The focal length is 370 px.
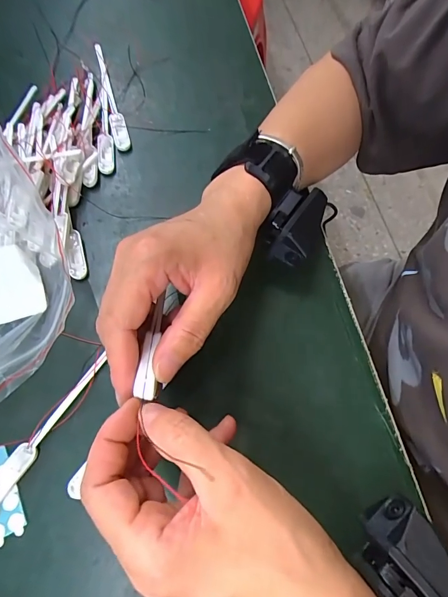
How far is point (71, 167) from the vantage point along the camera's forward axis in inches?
13.06

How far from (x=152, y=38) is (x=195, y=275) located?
35.5 centimetres

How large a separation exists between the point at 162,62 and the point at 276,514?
1.445ft

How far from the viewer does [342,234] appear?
116.9cm

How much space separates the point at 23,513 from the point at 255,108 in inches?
15.96

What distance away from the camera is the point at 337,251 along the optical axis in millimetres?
1138

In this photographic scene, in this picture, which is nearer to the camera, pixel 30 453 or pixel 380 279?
pixel 30 453

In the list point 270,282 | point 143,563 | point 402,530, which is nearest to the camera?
point 143,563

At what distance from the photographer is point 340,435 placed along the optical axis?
0.266m

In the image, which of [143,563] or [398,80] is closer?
[143,563]

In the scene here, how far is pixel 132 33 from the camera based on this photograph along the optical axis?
1.399ft

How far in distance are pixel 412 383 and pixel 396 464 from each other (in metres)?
0.093

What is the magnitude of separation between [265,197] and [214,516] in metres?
0.192

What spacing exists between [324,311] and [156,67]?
323mm

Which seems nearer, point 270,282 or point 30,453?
point 30,453

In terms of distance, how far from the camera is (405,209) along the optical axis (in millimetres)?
1180

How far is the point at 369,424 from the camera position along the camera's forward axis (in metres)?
0.266

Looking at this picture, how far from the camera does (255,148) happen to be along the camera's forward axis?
0.254 m

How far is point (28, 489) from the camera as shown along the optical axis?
25.2cm

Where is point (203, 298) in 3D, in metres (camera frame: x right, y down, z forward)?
(-0.011, 0.000, 0.209)

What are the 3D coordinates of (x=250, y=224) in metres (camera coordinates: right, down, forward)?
(0.017, -0.047, 0.239)

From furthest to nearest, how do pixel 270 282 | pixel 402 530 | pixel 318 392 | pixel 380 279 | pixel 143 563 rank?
pixel 380 279 > pixel 270 282 > pixel 318 392 > pixel 402 530 > pixel 143 563

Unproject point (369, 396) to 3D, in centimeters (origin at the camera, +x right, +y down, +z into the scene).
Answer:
(10.7, 7.2, 27.3)
